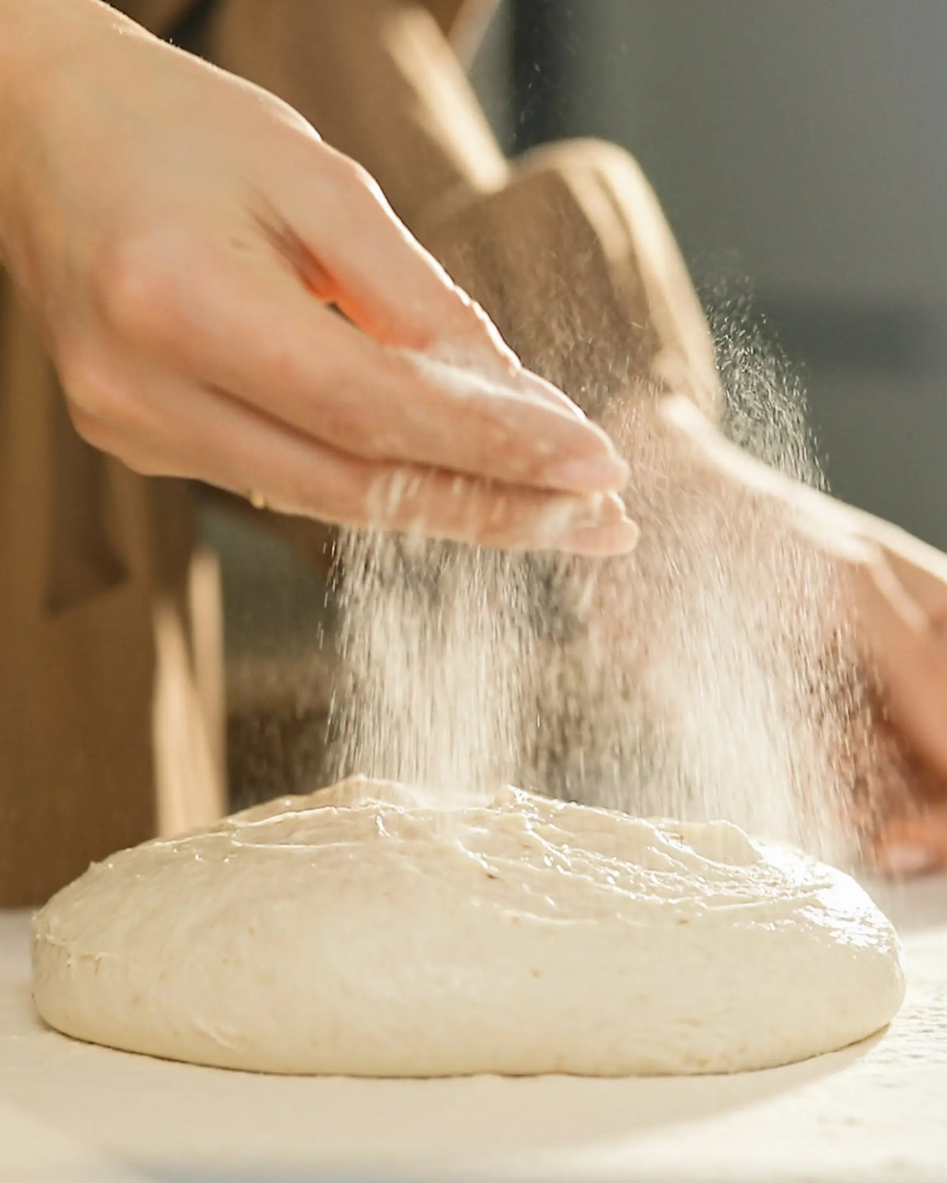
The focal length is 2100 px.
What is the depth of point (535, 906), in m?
0.44
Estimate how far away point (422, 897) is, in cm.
43.6
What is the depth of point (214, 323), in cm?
48.5
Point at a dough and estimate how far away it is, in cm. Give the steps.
Position in the image: (465, 945)
Edges: (33, 940), (897, 951)
Span in pixels = sqrt((897 - 33)^2 + (951 - 940)^2) = 864 px
True span: about 18.0 cm
Distance = focal length * true span / span in pixels = 2100 * 18.0 / 864 = 43.8 cm
